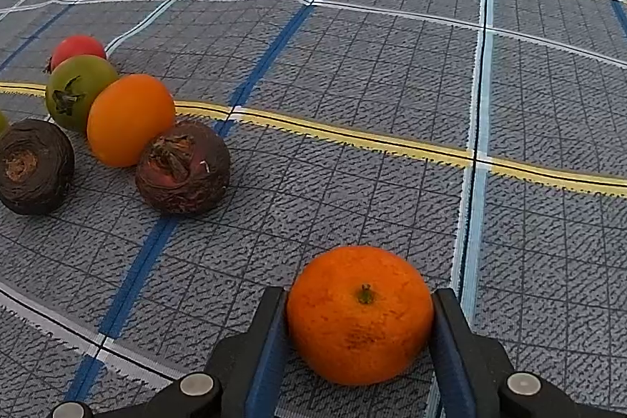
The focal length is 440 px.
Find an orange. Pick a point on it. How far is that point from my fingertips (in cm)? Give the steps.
Where the fingertips would meet: pixel (360, 310), depth ≈ 12.9 cm
Orange: pixel (359, 324), depth ≈ 9.8 cm
Ahead = object depth - fingertip depth = 9.8 - 12.9 = -3.1 cm
Right of the fingertips ≈ 0.0 cm
Down from the fingertips ≈ -0.5 cm
Straight-line distance = √(ahead² + right² + down²) = √((-3.1)² + 0.0² + (-0.5)²) = 3.1 cm
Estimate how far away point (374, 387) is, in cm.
11.2
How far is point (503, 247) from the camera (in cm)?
14.1
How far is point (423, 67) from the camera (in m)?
0.204
